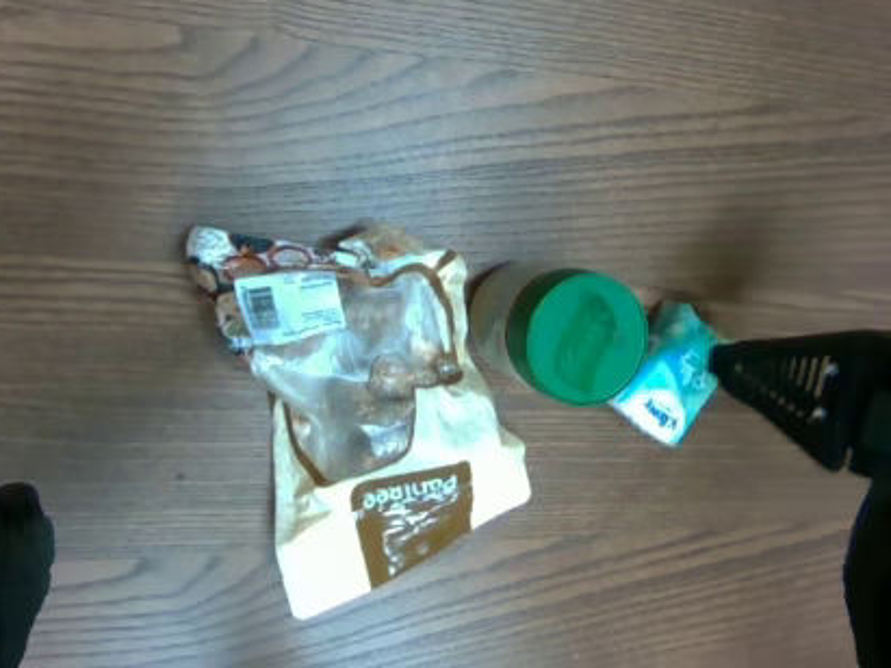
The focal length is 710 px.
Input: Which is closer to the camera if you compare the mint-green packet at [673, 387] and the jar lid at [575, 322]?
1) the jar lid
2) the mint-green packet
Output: 1)
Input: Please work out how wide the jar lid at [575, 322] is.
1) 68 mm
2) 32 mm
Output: 1)
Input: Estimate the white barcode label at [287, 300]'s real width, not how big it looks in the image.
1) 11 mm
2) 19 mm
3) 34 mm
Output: 3)
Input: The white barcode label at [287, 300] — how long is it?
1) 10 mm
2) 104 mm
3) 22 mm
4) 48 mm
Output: 4)
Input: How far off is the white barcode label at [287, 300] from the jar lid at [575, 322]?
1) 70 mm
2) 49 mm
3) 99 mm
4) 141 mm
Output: 4)
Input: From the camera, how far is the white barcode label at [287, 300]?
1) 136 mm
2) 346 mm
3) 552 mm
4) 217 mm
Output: 2)
